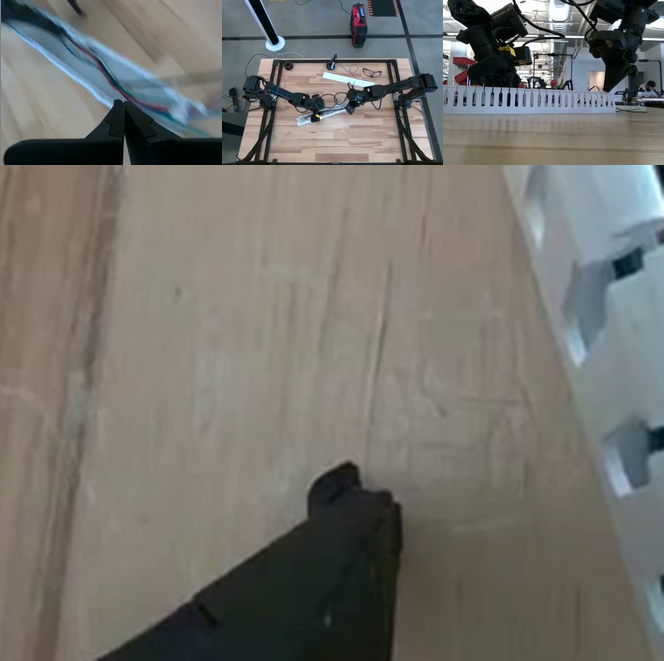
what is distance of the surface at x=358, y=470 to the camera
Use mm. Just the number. 115
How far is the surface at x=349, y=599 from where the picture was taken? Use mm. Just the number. 83
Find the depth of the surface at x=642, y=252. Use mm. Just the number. 77
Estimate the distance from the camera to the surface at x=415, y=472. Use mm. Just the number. 115
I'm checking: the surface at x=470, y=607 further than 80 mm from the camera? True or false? True.
